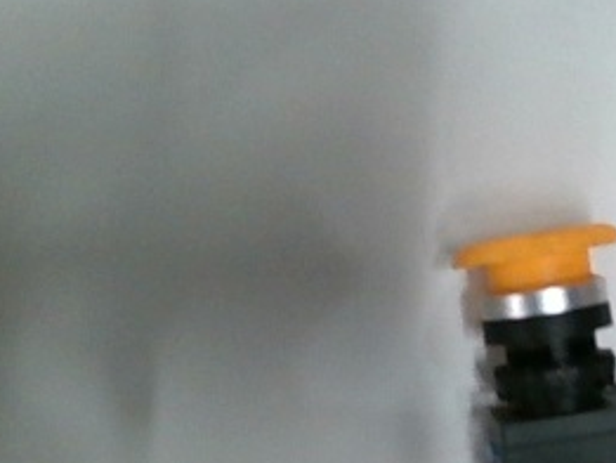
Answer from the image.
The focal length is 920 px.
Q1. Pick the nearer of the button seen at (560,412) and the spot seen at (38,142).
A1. The button

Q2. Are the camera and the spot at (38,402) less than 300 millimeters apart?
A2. Yes

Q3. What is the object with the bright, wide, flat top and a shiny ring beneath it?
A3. A push button switch

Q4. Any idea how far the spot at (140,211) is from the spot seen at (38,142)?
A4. 30 millimeters

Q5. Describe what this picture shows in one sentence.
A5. A push button with an orange cap, a silver ring and a black and grey body lies on a plain pale grey surface, partly cut off at the lower right.

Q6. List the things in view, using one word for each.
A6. Button, surface

